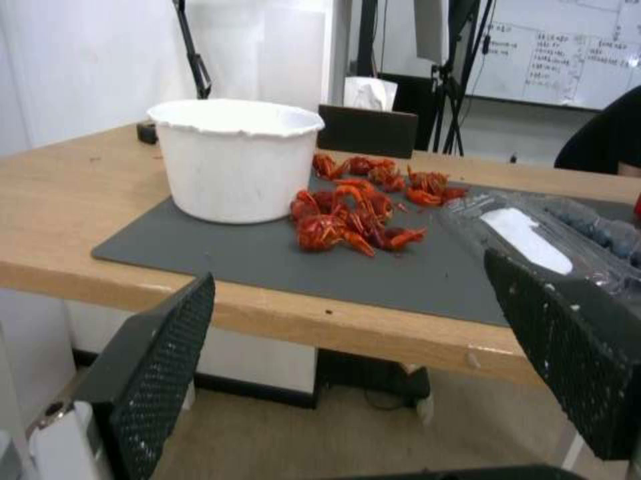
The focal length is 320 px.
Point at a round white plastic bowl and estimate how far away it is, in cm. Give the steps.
Position in the image: (237, 155)
Edges: (164, 161), (310, 161)
Span in the image = 310 - 164 = 146 px
Physical span ≈ 18.7 cm
Depth = focal length × physical span / span in the image = 320 × 18.7 / 146 = 41.0 cm
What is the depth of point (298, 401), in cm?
119.5
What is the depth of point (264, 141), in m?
0.381
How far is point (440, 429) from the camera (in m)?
1.174
